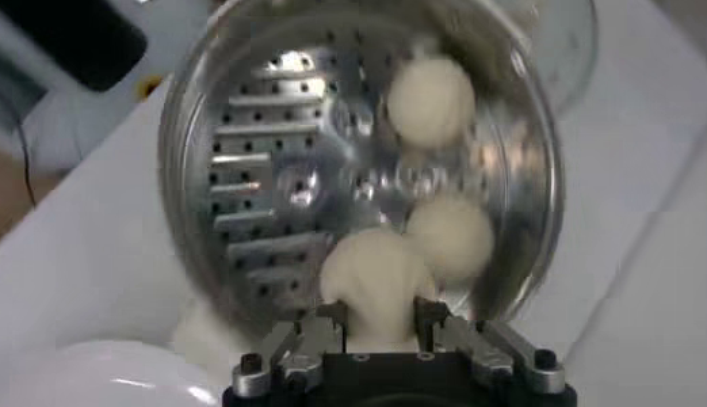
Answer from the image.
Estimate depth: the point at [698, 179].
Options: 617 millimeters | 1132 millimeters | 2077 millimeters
617 millimeters

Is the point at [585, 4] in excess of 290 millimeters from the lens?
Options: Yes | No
Yes

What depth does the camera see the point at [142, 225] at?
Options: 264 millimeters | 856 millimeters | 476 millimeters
476 millimeters

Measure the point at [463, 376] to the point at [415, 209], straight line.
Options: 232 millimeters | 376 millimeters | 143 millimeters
232 millimeters

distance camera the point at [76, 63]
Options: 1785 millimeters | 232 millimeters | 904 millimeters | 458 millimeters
904 millimeters

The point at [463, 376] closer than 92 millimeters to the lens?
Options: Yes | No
No

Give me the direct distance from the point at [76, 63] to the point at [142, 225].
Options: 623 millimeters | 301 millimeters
623 millimeters

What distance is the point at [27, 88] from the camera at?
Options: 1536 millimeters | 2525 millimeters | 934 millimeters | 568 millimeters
934 millimeters

